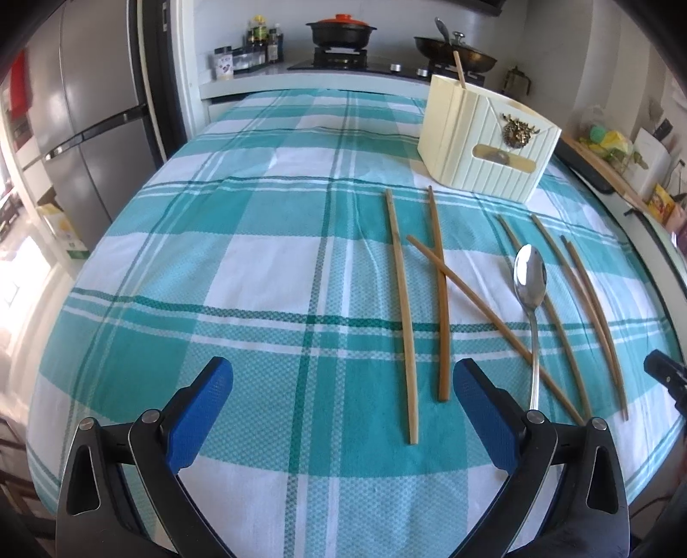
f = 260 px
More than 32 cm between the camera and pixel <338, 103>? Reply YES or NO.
YES
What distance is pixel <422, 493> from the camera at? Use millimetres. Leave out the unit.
104
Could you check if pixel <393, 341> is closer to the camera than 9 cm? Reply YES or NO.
NO
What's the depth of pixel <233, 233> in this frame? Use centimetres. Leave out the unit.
21.6
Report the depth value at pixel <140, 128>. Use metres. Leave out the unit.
0.544
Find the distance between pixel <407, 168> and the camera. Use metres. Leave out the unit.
0.305
